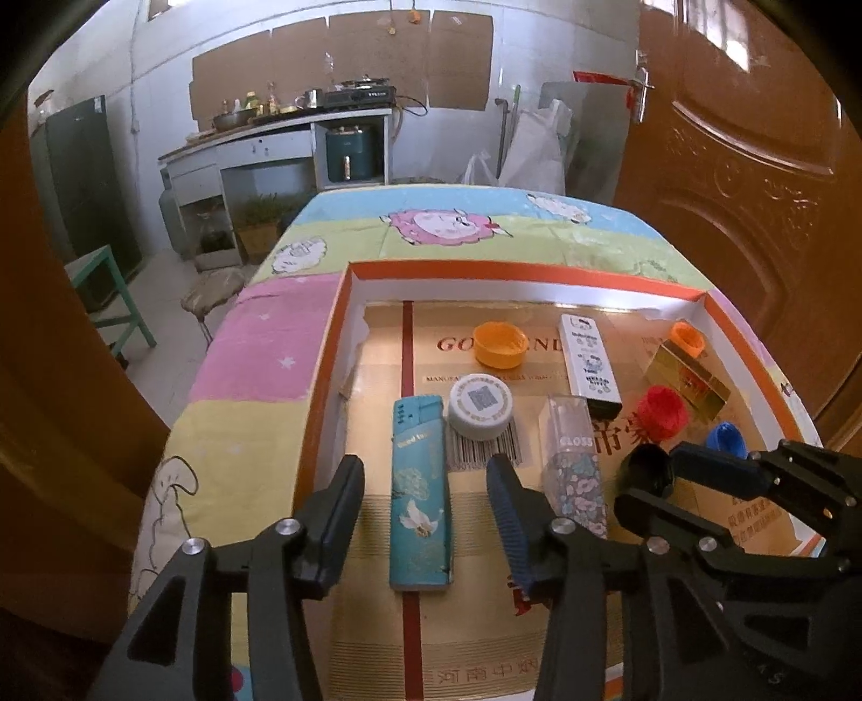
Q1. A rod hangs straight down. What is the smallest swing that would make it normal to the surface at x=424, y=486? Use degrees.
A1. About 6 degrees.

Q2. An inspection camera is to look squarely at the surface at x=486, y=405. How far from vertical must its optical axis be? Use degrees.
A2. About 7 degrees.

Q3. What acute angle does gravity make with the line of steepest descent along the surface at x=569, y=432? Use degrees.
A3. About 87 degrees.

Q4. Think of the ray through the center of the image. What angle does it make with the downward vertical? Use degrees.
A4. About 47 degrees.

